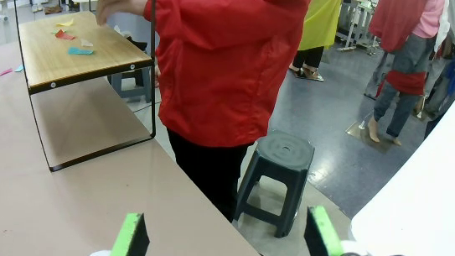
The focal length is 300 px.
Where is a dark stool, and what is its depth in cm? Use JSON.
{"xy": [281, 158], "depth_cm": 128.0}
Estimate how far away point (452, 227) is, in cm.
44.1
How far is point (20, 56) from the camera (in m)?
0.84
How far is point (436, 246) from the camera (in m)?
0.41
